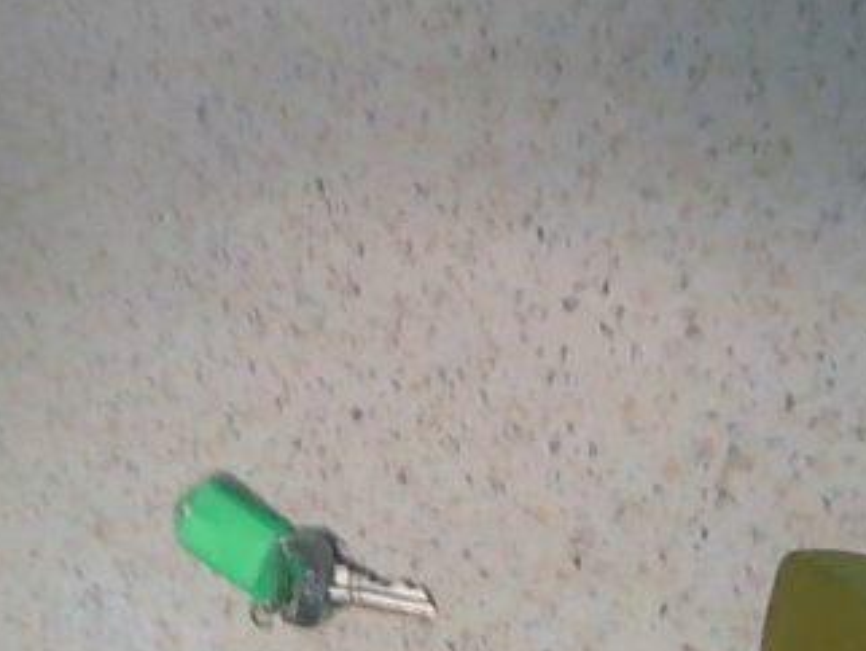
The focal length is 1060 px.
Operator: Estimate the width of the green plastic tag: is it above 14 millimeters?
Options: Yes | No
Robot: Yes
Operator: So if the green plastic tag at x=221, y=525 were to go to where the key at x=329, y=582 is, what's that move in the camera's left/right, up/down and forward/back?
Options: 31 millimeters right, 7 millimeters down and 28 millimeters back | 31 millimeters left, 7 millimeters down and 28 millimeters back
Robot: 31 millimeters right, 7 millimeters down and 28 millimeters back
